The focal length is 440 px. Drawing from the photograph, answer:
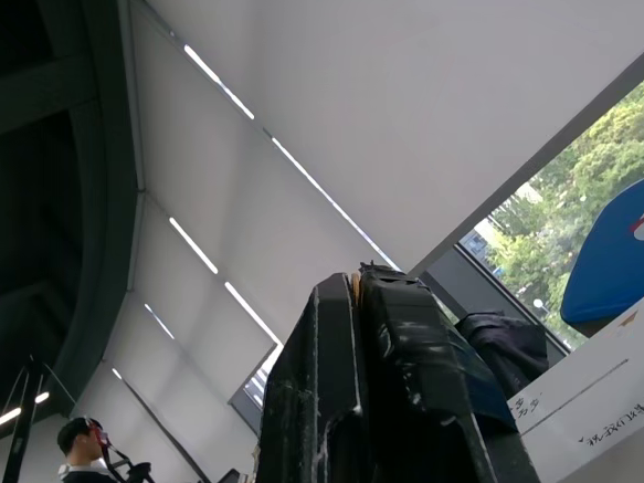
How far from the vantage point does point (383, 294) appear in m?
0.077

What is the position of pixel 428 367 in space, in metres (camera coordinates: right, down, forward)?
(0.015, 0.018, 0.061)

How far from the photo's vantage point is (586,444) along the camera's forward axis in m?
0.213

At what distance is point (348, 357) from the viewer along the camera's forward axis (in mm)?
65

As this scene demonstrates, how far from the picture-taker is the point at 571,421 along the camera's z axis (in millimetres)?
236

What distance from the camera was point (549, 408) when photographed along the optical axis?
26.3cm

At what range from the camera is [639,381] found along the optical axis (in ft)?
0.716

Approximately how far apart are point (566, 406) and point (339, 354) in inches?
9.62

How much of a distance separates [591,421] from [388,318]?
8.40 inches

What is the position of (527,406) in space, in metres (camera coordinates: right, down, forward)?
(0.135, 0.108, 0.286)

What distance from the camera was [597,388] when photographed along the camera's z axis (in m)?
0.241

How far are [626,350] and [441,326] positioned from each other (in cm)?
23.9

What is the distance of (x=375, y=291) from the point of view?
79 mm

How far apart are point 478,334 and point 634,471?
2.291 ft

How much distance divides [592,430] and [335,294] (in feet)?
0.679

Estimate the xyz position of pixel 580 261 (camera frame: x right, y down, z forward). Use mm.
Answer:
(319, 25, 545)

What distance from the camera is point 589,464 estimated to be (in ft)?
0.671
